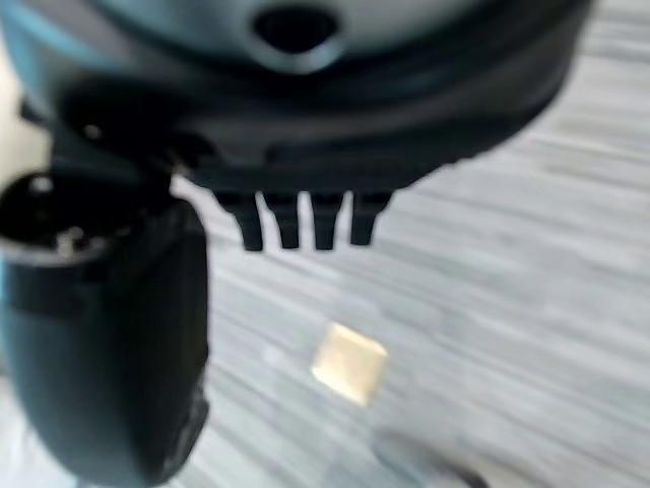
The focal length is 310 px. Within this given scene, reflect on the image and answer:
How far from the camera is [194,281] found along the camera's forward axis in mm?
83

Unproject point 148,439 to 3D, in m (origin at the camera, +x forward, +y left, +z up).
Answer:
(0.077, 0.044, -0.047)

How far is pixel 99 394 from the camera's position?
0.07 meters

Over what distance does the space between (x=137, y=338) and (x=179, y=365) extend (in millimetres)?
20

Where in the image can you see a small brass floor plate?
(349, 362)

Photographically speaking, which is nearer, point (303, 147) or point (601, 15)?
point (303, 147)

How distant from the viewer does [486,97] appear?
5.7cm

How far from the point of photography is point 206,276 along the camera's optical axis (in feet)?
0.29

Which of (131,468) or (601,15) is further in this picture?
(601,15)

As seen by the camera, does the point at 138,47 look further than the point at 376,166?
No

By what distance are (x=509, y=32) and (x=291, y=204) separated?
0.08 m

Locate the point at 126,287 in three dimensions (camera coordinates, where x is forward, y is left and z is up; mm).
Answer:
(64, 41, -7)

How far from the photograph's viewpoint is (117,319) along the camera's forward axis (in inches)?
2.50

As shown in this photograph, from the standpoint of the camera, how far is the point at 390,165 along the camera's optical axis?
0.237ft

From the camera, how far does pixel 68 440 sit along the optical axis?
0.07m

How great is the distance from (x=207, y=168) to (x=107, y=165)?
19mm

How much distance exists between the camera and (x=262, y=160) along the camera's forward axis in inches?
2.66
